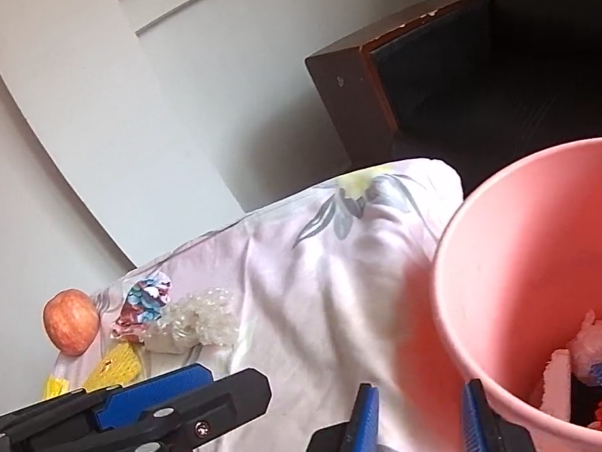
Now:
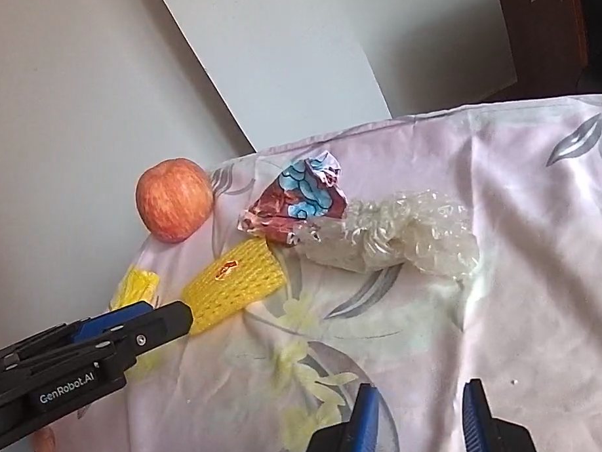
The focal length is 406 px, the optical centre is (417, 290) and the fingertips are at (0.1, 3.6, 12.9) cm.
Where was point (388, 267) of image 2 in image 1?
[194, 345]
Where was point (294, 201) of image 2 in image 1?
[140, 311]
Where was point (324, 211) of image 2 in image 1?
[158, 315]
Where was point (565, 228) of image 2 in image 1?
[289, 294]
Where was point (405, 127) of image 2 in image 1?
[209, 240]
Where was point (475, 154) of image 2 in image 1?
[249, 251]
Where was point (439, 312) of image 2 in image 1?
[220, 370]
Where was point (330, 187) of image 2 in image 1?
[159, 297]
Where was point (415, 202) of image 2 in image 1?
[195, 299]
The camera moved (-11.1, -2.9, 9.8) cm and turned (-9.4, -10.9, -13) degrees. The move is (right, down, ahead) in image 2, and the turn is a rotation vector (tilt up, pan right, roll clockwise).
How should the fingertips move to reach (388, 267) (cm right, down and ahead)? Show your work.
Same point in image 1: (194, 345)
Lens distortion: too large to triangulate
Depth by eye ~ 24.2 cm
Right of the camera = (x - centre x) * depth / focal length = (388 - 417) * 24.2 / 406 = -1.7 cm
Down from the camera = (y - centre y) * depth / focal length = (267 - 290) * 24.2 / 406 = -1.4 cm
Offset = (right, down, depth) - fingertips = (-1.7, -1.4, 24.2) - (0.1, 3.6, 12.9) = (-1.8, -5.0, 11.3) cm
Between the fingers? no
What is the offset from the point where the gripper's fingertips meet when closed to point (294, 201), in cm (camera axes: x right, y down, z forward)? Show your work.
Same point in image 1: (140, 311)
Lens distortion: too large to triangulate
Depth by eye ~ 27.2 cm
Right of the camera ~ -8.7 cm
Down from the camera ~ -6.3 cm
Offset = (right, down, depth) - fingertips = (-8.7, -6.3, 27.2) - (0.1, 3.6, 12.9) = (-8.8, -9.9, 14.3) cm
Between the fingers? no
